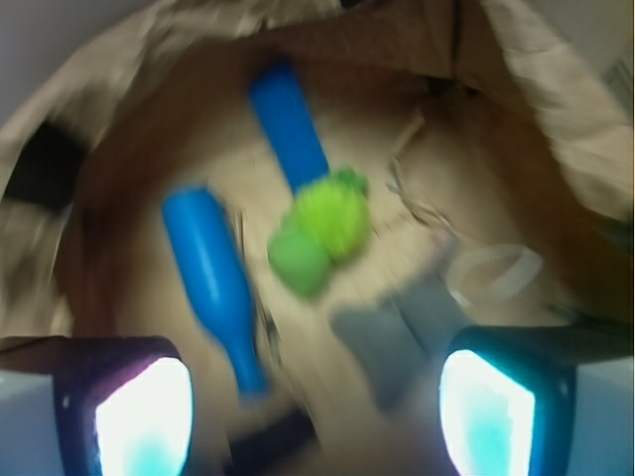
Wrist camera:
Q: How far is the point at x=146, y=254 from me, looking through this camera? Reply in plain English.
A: Maybe 0.193 m.
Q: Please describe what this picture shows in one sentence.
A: A blurry view from above shows a blue bottle-shaped object, another blue object, rounded green items, and grey and black objects on a light brown surface surrounded by crumpled brown material, with two brightly lit gripper fingers at the lower corners.
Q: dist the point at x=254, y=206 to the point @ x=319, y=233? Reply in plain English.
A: Roughly 0.049 m.
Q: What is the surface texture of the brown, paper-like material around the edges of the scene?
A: Wrinkled and creased
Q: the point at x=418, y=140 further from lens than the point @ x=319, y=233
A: yes
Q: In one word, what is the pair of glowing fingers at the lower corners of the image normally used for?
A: Grasping
